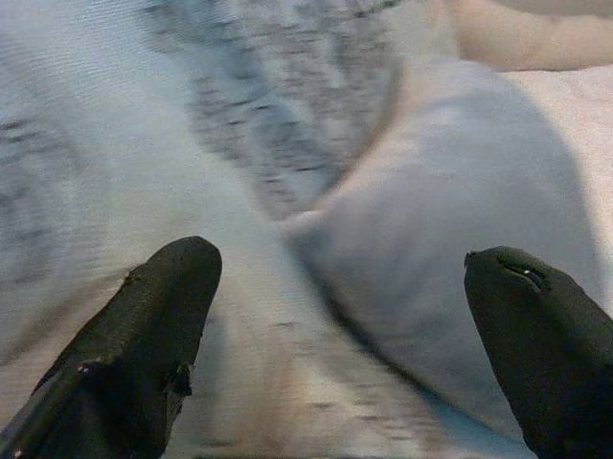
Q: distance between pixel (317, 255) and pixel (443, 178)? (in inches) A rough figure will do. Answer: approx. 4 inches
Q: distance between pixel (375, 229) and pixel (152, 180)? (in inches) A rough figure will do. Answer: approx. 5 inches
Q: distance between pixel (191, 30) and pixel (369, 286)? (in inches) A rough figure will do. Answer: approx. 6 inches
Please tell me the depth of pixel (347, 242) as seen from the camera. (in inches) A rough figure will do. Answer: approx. 9 inches
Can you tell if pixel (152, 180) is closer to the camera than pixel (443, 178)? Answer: yes
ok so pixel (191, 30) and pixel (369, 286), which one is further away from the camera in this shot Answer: pixel (369, 286)
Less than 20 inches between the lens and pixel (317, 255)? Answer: yes
